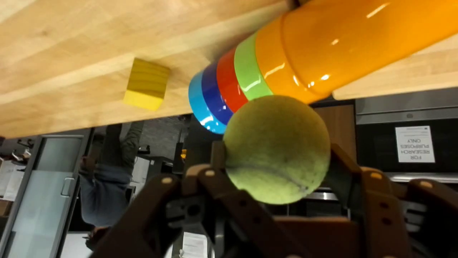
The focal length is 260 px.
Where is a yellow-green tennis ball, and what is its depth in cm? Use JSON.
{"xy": [277, 150], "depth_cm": 13.1}
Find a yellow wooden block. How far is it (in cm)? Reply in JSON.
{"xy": [147, 84], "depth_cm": 35.9}
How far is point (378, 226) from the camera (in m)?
0.08
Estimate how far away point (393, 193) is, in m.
0.11
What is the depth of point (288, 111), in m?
0.14
